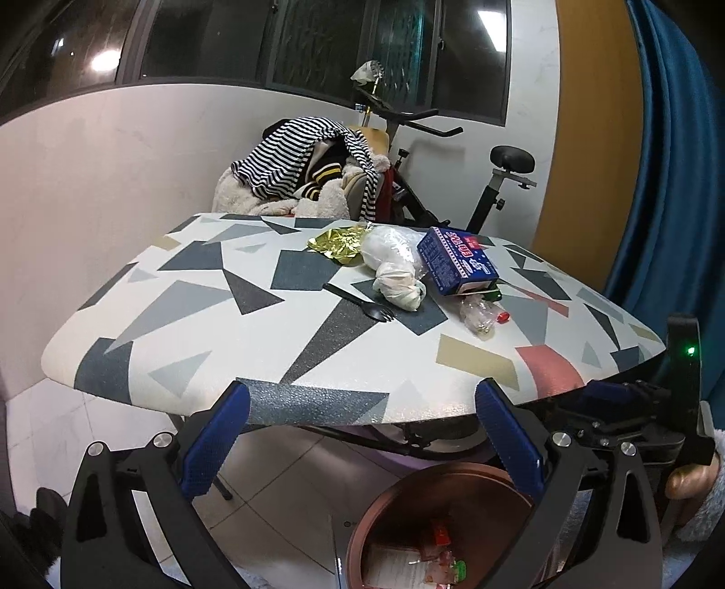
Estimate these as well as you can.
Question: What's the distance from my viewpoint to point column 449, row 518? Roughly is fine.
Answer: About 35 cm from the camera.

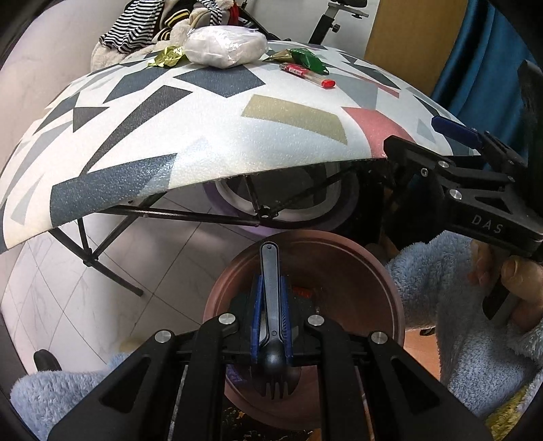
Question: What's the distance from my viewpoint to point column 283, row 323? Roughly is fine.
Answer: About 8 cm from the camera.

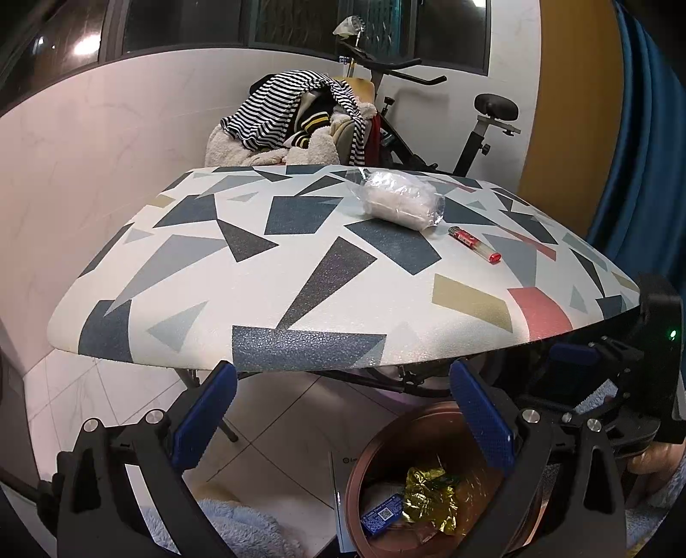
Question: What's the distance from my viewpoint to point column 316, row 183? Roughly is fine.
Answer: About 49 cm from the camera.

